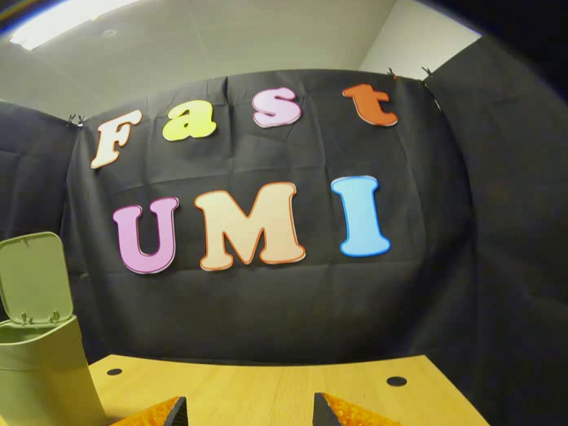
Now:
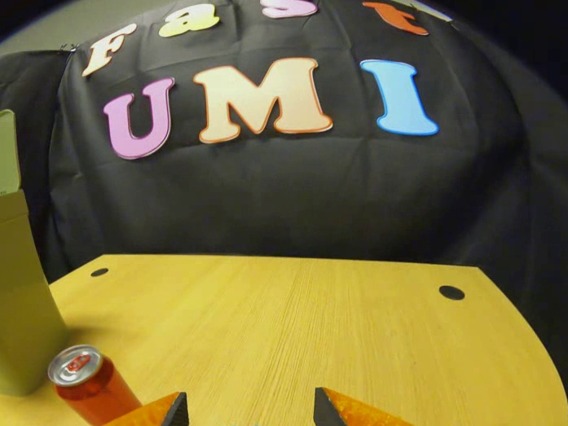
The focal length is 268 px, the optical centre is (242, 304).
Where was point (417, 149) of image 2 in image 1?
[372, 268]
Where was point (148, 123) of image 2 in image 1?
[156, 242]
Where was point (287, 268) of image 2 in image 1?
[271, 375]
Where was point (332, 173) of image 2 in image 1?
[304, 295]
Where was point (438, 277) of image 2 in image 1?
[387, 370]
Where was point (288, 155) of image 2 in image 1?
[271, 282]
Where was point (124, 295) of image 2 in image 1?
[143, 394]
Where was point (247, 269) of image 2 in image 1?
[240, 377]
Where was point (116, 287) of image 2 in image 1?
[134, 387]
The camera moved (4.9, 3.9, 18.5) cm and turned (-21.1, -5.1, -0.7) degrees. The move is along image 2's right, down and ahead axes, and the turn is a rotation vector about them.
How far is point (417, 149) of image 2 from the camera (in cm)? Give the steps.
Match in image 1: (372, 268)
Lens distortion: too large to triangulate
Depth ≈ 43.2 cm
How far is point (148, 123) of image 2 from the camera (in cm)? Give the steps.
Match in image 1: (156, 242)
Lens distortion: too large to triangulate
Depth ≈ 59.2 cm
